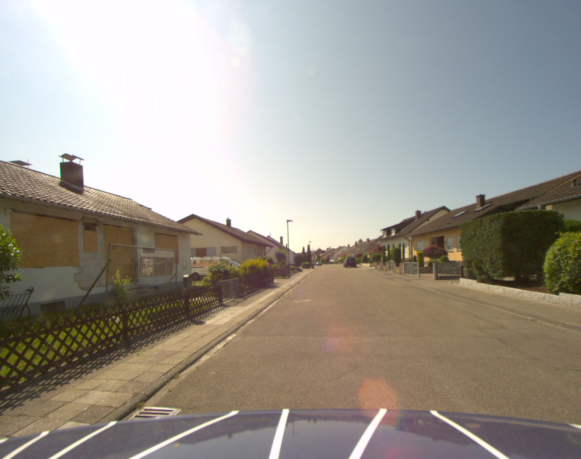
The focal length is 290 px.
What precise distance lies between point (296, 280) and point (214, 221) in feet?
51.3

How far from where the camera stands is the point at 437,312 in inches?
330

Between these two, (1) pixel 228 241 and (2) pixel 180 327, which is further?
(1) pixel 228 241

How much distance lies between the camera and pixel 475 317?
7702mm

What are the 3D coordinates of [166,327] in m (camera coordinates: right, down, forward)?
(-3.19, 2.52, 7.06)

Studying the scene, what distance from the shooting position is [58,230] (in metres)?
9.37

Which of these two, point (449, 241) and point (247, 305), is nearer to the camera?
point (247, 305)

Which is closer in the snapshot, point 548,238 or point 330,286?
point 548,238

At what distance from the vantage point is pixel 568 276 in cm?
826

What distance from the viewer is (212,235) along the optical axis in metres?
29.8

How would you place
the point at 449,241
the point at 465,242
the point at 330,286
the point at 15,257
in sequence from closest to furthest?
1. the point at 15,257
2. the point at 465,242
3. the point at 330,286
4. the point at 449,241

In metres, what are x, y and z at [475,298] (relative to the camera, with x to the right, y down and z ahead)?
(7.01, 2.63, 10.82)

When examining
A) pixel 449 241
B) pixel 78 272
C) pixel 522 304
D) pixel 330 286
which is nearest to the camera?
pixel 522 304

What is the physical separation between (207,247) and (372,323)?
986 inches

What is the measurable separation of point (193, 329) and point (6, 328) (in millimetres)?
4685

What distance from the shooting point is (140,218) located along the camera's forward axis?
14192mm

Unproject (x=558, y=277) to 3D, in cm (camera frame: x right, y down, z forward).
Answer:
(790, 144, 852)

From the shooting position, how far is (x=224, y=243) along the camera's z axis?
29.5 metres

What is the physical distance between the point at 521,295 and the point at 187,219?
27.5 meters

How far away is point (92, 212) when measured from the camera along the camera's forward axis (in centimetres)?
1038

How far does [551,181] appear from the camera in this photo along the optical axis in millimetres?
23894

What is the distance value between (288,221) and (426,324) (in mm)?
19158

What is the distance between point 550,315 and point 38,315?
14.4m
